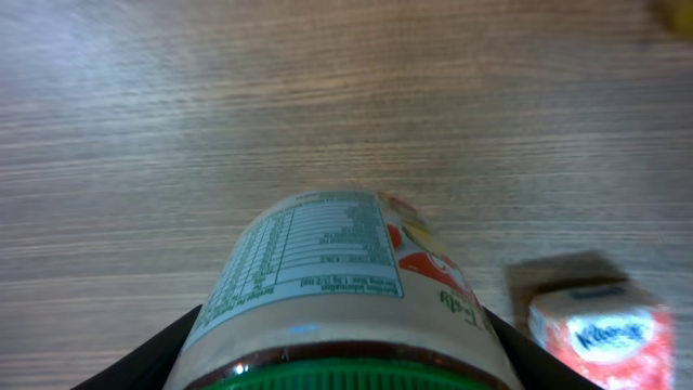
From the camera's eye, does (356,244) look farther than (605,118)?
No

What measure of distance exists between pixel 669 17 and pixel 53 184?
0.993 feet

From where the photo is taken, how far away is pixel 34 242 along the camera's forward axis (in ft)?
0.625

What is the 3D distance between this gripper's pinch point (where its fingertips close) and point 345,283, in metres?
0.036

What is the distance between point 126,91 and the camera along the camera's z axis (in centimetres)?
16.9

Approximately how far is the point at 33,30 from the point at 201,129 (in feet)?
0.293

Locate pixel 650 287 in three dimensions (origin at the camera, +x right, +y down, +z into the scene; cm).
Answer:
(16.0, 4.8, 18.1)

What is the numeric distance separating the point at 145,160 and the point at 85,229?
0.177ft

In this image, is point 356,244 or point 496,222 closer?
point 356,244

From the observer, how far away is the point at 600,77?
157mm

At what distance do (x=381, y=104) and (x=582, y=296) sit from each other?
5.46 inches

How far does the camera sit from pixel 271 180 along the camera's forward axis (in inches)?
6.93

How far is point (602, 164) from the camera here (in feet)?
0.546

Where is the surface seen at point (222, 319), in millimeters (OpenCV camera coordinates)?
(-22, 23, 64)

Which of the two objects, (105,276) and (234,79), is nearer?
(234,79)

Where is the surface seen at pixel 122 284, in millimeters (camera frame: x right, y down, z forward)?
(-123, 50, 194)

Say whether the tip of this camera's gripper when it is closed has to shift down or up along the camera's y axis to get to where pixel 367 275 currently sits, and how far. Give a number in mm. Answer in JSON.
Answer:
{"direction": "up", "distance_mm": 19}

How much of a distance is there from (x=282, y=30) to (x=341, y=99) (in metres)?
0.041

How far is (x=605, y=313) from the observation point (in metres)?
0.162

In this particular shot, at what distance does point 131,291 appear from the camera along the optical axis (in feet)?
0.640

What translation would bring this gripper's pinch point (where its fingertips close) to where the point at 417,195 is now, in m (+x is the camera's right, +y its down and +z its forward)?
(0.037, -0.034, 0.080)

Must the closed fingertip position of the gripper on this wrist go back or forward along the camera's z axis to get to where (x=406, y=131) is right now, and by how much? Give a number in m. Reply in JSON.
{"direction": "forward", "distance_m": 0.072}

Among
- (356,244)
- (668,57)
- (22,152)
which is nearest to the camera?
(356,244)

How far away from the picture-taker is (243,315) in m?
0.062

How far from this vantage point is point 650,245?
0.575 feet

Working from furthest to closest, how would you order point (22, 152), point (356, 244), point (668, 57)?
point (22, 152)
point (668, 57)
point (356, 244)

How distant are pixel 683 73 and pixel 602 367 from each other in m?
0.138
